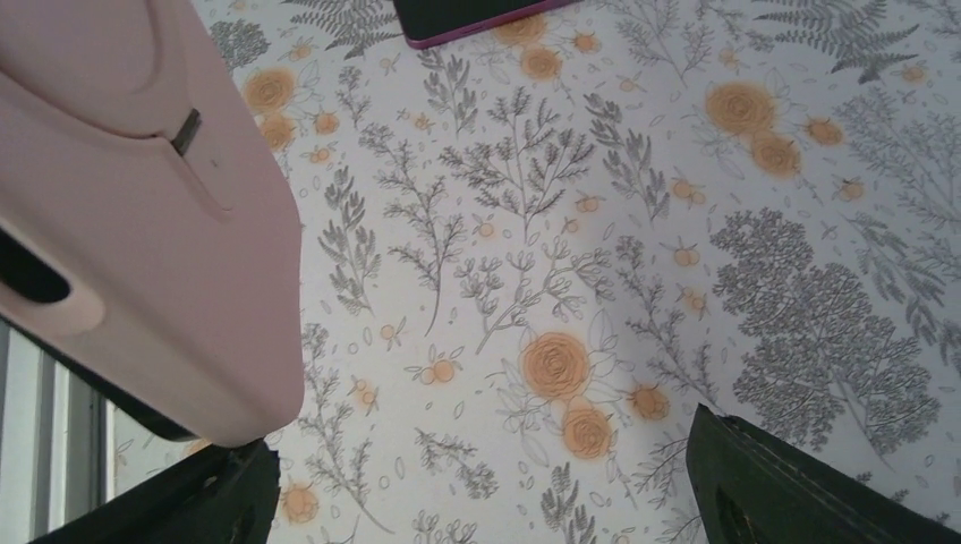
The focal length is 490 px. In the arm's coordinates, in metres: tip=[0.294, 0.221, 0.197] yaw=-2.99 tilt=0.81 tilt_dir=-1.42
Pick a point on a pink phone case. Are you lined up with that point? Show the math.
Pink phone case: at (488, 25)
Going straight down, the gripper lands at: (497, 460)
Error right in the picture ≈ -0.005 m
Error up in the picture ≈ 0.308 m
Picture right, in the arm's axes = (cos(yaw), sin(yaw)) = (cos(-2.99), sin(-2.99)) = (-0.989, -0.151)
Picture up, in the arm's axes = (-sin(yaw), cos(yaw)) = (0.151, -0.989)
Move = error right · picture right + error up · picture up = -0.005 · (-0.989, -0.151) + 0.308 · (0.151, -0.989) = (0.051, -0.304) m
Target = tip + move = (0.294, 0.221) + (0.051, -0.304) = (0.345, -0.083) m
Distance to move = √(0.051² + (-0.304)²) = 0.308 m
Lined up (within 0.02 m)? 0.308 ≥ 0.02, so no
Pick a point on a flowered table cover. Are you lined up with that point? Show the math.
Flowered table cover: at (629, 198)
Going straight down, the gripper lands at: (497, 460)
Error right in the picture ≈ 0.087 m
Error up in the picture ≈ 0.160 m
Picture right, in the arm's axes = (cos(yaw), sin(yaw)) = (cos(-2.99), sin(-2.99)) = (-0.989, -0.151)
Picture up, in the arm's axes = (-sin(yaw), cos(yaw)) = (0.151, -0.989)
Move = error right · picture right + error up · picture up = 0.087 · (-0.989, -0.151) + 0.160 · (0.151, -0.989) = (-0.062, -0.171) m
Target = tip + move = (0.294, 0.221) + (-0.062, -0.171) = (0.232, 0.050) m
Distance to move = √((-0.062)² + (-0.171)²) = 0.182 m
Lined up (within 0.02 m)? 0.182 ≥ 0.02, so no
